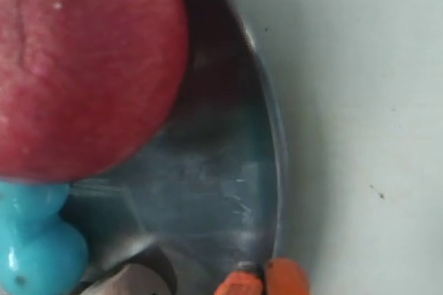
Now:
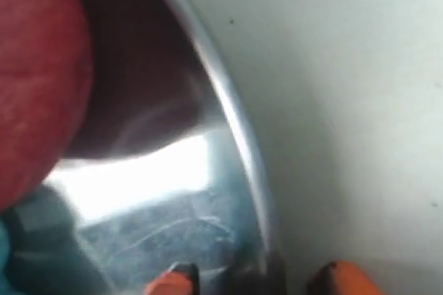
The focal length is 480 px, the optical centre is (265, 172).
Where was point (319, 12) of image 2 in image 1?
[329, 40]
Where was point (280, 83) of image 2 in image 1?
[290, 81]
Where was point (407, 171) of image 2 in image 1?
[359, 160]
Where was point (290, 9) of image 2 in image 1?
[310, 32]
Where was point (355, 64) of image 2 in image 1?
[344, 82]
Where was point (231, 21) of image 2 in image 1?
[266, 29]
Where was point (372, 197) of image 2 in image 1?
[332, 173]
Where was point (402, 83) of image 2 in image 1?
[371, 102]
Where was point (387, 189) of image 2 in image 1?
[344, 169]
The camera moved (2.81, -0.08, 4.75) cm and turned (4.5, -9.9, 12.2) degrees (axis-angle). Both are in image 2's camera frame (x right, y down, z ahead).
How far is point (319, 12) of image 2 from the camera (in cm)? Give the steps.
In image 1: (329, 40)
Lens distortion: small
Without the rotation = (329, 40) rotated by (-4.5, 9.9, -12.2) degrees = (387, 56)
Shift in x = 387 - 319 = 68 px
Pixels from centre = 387 - 265 = 122 px
Depth = (focal length * move right - pixels from centre * move ahead) / shift = (480 * 2.81 - 122 * 4.75) / 68 = (1348.8 - 579.5) / 68 = 769.3 / 68 = 11.3 cm
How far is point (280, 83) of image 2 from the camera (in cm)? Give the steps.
In image 1: (290, 81)
Lens distortion: small
Without the rotation = (290, 81) rotated by (-4.5, 9.9, -12.2) degrees = (357, 106)
Shift in x = 357 - 280 = 77 px
Pixels from centre = 357 - 265 = 92 px
Depth = (focal length * move right - pixels from centre * move ahead) / shift = (480 * 2.81 - 92 * 4.75) / 77 = (1348.8 - 437) / 77 = 911.8 / 77 = 11.8 cm
